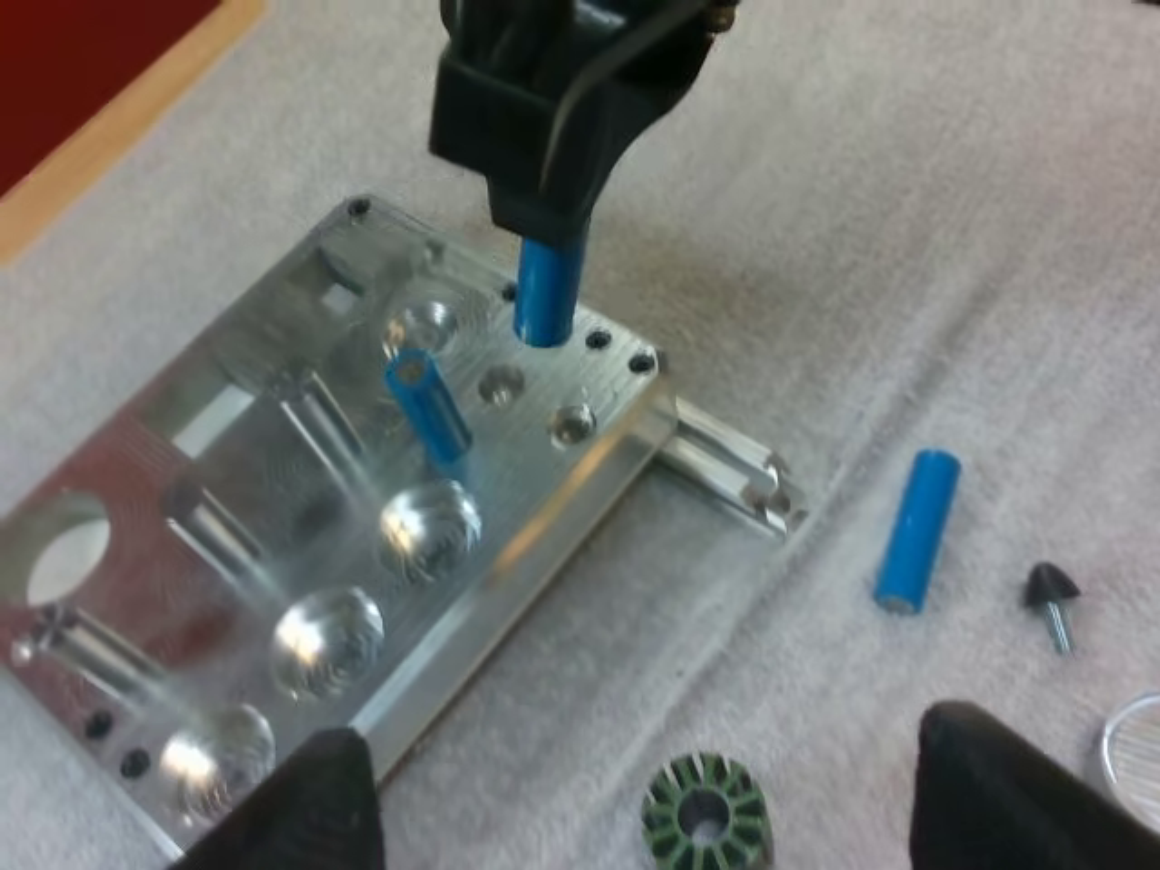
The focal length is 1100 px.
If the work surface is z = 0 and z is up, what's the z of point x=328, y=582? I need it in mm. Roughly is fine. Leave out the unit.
57
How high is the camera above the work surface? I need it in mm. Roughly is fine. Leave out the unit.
399
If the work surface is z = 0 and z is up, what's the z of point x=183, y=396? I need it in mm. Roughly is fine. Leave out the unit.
49
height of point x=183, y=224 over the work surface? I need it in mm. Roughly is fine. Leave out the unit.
0
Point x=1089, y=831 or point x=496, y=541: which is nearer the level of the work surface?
point x=496, y=541
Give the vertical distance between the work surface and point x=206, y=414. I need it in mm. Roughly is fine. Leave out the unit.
37
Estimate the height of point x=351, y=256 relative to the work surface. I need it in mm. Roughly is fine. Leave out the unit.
58
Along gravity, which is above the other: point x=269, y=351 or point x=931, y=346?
point x=269, y=351
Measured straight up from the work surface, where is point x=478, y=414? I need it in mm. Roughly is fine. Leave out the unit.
57
